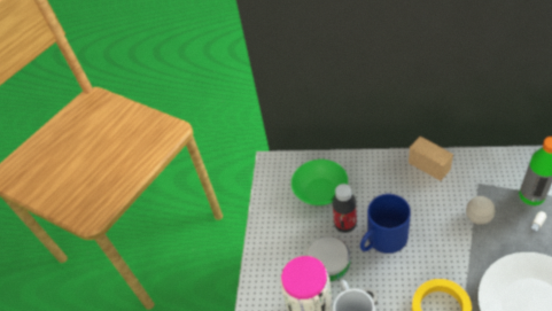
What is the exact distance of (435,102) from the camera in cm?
131.4

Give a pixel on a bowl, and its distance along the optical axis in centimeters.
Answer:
(318, 181), 119.3 centimeters

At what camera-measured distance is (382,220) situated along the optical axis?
3.628 feet

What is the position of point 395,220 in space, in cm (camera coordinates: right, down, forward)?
(24.6, 13.4, 110.2)

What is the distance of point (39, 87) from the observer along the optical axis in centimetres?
260.9

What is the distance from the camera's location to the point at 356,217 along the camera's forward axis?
42.91 inches

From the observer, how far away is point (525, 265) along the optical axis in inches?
38.78

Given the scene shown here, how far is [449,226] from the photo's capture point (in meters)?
1.08

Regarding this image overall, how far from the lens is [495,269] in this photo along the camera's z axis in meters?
0.98

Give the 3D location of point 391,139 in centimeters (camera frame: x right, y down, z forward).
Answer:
(30.9, -4.2, 143.0)

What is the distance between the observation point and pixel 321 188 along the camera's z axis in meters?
1.18

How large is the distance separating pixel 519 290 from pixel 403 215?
0.846ft

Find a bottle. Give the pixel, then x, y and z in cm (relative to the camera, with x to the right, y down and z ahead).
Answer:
(541, 172), at (51.0, 3.3, 100.3)
